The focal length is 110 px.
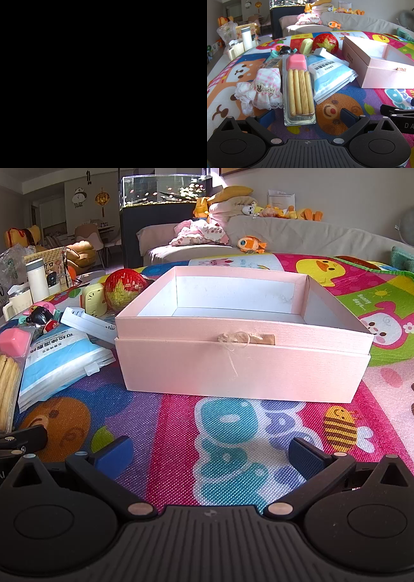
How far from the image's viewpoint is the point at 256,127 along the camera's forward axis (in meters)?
0.071

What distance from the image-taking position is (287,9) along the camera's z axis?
1817mm

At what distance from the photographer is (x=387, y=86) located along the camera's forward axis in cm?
19.5

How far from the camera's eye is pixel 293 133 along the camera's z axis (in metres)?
0.127

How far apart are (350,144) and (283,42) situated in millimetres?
445

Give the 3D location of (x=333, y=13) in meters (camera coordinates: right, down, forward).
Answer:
(0.376, -1.166, 1.437)

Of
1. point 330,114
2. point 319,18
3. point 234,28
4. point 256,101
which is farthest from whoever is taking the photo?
point 319,18

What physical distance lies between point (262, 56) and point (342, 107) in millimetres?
306

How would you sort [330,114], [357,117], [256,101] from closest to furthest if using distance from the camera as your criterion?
[357,117], [256,101], [330,114]

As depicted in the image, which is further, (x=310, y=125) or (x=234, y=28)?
(x=234, y=28)

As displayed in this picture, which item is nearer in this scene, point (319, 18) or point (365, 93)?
point (365, 93)

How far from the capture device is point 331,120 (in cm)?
14.6

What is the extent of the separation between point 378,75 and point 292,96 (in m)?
0.168

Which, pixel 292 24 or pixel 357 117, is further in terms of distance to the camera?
pixel 292 24

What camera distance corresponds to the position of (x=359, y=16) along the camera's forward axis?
104.8 centimetres

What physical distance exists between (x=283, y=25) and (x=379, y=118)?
2135mm

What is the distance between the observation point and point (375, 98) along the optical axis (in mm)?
180

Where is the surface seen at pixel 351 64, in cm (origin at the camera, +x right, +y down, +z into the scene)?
(10.6, -5.1, 26.0)

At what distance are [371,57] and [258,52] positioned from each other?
427 millimetres

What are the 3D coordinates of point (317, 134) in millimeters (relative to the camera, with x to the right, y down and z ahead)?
(9, 66, 128)

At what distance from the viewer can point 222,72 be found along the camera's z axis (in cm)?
26.7

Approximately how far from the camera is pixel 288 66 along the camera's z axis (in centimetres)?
15.8

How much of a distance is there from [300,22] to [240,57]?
164.7 centimetres
